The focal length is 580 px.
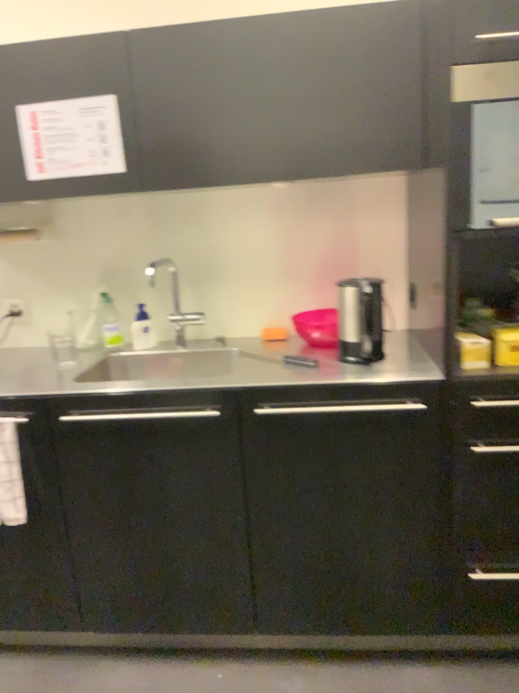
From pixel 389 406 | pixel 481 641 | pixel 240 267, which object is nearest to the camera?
pixel 389 406

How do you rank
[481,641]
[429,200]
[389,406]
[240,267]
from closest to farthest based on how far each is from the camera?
[389,406] < [481,641] < [429,200] < [240,267]

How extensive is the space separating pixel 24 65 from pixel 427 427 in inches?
60.9

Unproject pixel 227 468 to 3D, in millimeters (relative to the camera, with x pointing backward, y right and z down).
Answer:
(-1648, -89, 367)

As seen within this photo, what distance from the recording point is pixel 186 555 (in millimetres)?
1730

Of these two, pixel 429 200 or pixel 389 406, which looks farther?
pixel 429 200

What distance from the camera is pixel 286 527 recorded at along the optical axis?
167 cm

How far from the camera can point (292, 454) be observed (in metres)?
1.62

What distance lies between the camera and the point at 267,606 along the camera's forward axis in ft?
5.73

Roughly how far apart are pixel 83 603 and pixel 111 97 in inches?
60.9

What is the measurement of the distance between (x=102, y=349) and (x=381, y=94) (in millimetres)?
1296

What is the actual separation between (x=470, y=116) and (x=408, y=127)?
7.4 inches

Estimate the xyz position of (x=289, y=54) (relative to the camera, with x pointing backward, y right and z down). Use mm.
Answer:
(-1617, 86, -793)

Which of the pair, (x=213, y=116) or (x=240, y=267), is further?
(x=240, y=267)

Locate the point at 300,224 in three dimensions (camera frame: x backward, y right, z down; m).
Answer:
(-2.07, 0.15, -0.41)

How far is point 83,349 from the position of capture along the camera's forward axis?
87.3 inches

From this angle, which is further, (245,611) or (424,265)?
(424,265)

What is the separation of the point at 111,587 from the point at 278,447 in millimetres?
717

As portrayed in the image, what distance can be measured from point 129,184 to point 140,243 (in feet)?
1.38

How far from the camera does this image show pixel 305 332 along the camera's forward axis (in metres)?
2.01

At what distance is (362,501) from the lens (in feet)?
5.33

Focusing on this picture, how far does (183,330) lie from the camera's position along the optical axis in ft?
7.15

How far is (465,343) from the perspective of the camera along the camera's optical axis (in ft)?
5.55
